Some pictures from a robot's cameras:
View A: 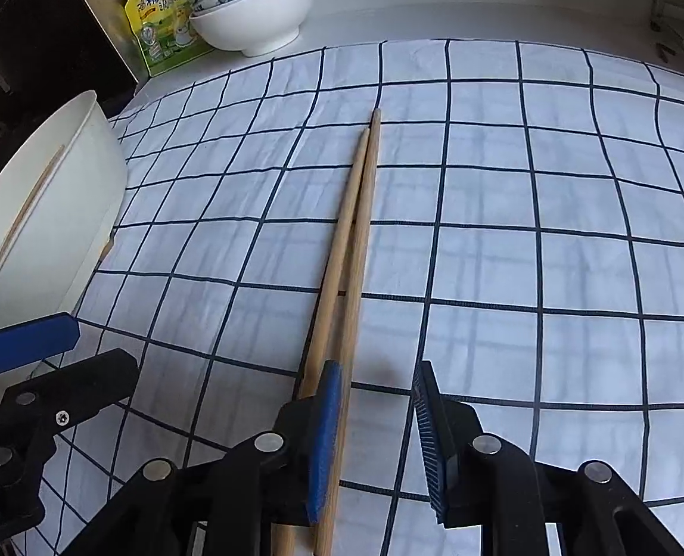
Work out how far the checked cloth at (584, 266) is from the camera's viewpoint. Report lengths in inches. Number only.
5.2
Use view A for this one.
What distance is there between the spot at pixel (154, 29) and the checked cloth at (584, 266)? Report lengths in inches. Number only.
21.9
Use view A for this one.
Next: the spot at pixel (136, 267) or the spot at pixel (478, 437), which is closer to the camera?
spot at pixel (478, 437)
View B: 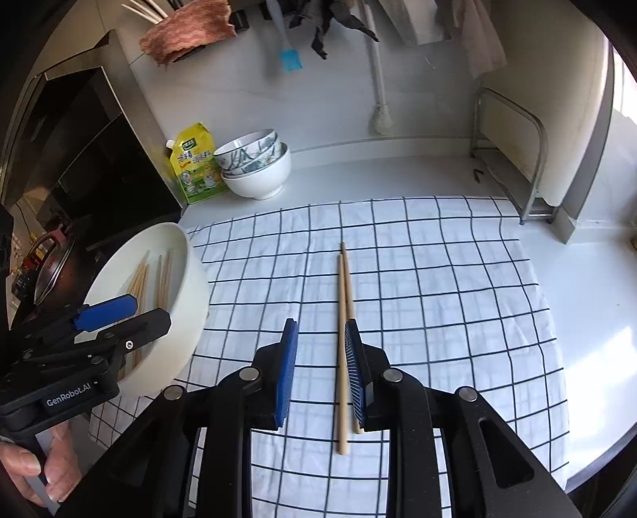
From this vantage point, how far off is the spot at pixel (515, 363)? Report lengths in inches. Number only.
7.1
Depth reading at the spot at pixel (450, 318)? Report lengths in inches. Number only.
9.3
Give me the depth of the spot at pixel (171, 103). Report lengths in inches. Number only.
15.1
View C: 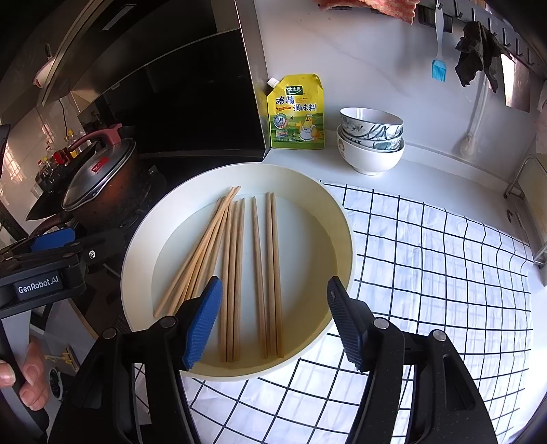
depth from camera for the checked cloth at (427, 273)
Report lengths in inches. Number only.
9.6
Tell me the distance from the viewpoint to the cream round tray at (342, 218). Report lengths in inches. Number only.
9.1
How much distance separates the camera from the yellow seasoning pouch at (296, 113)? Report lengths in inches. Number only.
16.0
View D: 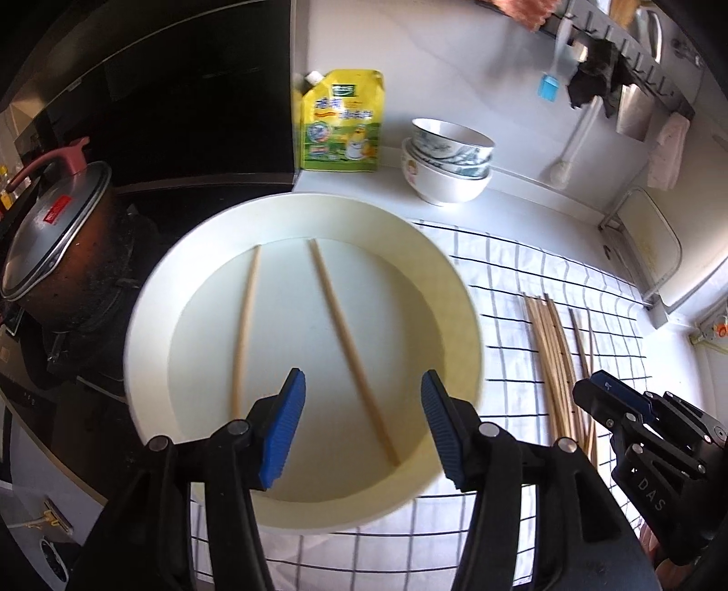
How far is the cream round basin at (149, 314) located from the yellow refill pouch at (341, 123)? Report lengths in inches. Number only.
14.6
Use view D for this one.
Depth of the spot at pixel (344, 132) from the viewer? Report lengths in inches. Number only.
14.8
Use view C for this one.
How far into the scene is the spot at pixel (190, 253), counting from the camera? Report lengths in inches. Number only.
11.4
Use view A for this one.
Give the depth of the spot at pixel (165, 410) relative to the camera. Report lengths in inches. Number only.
6.1
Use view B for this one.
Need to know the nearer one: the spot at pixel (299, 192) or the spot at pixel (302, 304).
spot at pixel (302, 304)
